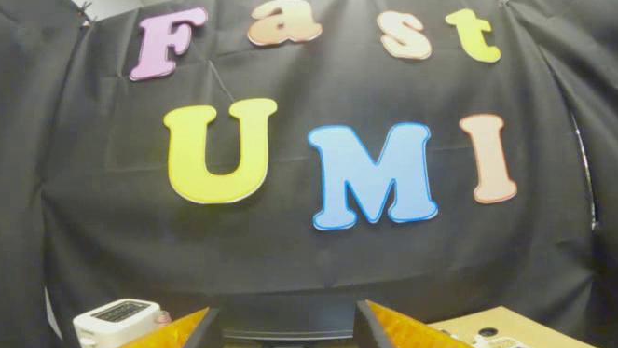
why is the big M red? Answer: It isn't red, the M is blue.
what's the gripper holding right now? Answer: nothing, it's empty
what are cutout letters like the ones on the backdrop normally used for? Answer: spelling out words or decorating
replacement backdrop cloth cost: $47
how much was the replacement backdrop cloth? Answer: It cost $47.
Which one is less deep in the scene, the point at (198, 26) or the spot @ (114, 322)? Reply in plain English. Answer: The spot @ (114, 322) is closer to the camera.
